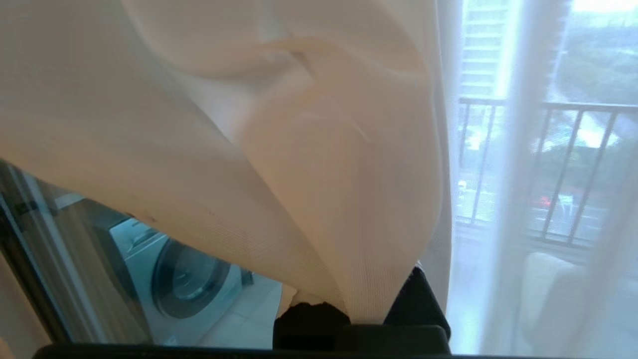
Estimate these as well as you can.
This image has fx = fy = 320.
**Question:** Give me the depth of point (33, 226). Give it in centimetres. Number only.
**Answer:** 78.8

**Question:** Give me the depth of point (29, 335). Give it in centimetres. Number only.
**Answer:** 89.1

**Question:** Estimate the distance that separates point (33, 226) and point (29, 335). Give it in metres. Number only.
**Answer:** 0.350

